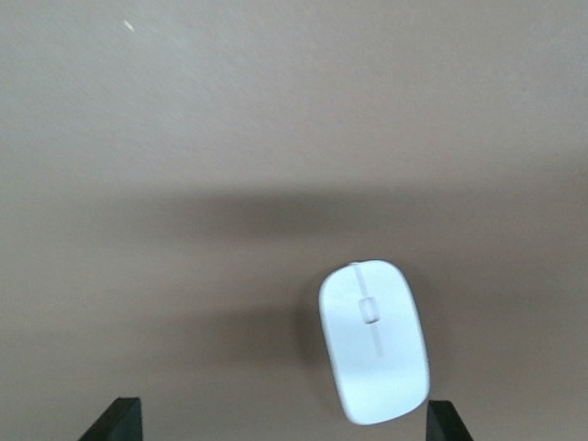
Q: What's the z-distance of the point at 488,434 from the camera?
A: 34.4 centimeters
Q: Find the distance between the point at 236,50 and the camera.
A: 27.4 centimeters
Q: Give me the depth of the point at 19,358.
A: 29.0 centimeters
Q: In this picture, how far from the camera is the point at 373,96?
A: 28.8 centimeters
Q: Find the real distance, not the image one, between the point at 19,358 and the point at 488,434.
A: 31.9 centimeters
